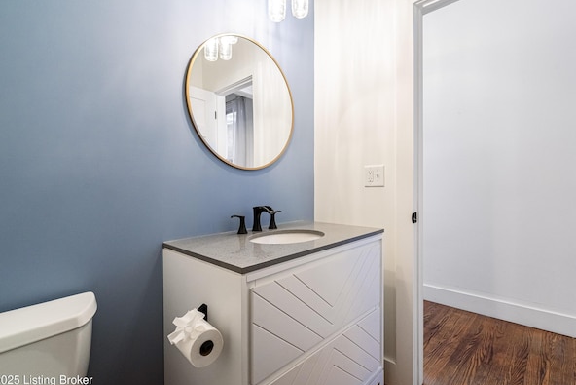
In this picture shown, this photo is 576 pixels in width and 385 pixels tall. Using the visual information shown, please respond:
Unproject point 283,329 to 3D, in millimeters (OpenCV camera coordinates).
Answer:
(-13, 442, 885)

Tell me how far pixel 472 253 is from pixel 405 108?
155cm

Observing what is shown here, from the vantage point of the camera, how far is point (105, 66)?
0.99 m

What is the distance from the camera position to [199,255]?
0.92 metres

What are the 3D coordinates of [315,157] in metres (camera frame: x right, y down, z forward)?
(0.18, -0.23, 1.74)

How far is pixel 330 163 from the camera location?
66.2 inches

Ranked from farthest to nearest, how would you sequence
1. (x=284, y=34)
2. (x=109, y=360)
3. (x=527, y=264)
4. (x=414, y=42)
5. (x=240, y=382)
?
(x=527, y=264), (x=284, y=34), (x=414, y=42), (x=109, y=360), (x=240, y=382)

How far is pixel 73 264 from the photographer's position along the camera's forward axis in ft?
3.07

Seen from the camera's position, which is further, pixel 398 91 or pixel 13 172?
pixel 398 91

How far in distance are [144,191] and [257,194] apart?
54 centimetres

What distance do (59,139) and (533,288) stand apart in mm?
2850

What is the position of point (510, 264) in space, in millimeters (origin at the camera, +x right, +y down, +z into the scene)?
(1682, 543, 2016)

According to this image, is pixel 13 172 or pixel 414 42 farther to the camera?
pixel 414 42

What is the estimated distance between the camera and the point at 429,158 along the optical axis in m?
2.40

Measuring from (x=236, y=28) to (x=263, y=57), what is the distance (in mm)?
182

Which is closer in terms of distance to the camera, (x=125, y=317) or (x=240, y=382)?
(x=240, y=382)

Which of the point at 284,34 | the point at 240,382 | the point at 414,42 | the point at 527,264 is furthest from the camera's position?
the point at 527,264

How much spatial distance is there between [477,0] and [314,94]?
168 centimetres

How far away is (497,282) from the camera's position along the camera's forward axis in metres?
2.07

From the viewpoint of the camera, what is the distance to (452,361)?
1603mm

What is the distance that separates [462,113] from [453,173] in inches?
19.8

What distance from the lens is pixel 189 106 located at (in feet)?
3.91

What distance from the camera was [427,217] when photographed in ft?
7.96
